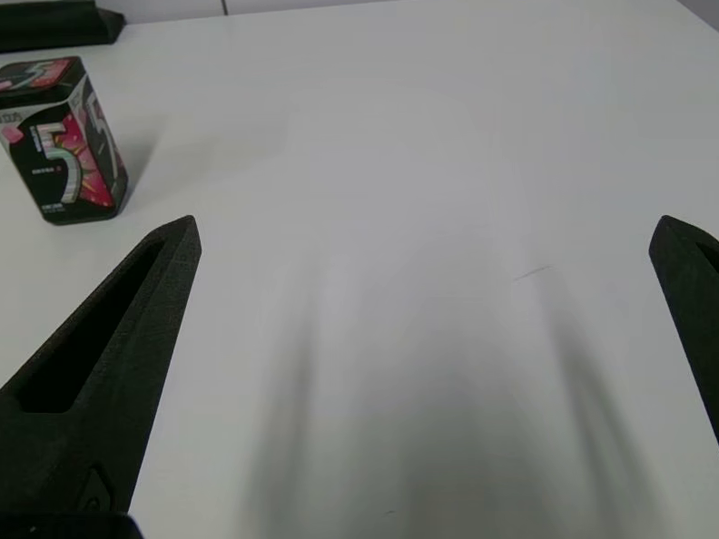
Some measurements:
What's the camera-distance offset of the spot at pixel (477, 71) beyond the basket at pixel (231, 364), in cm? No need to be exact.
not in this picture
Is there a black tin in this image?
yes
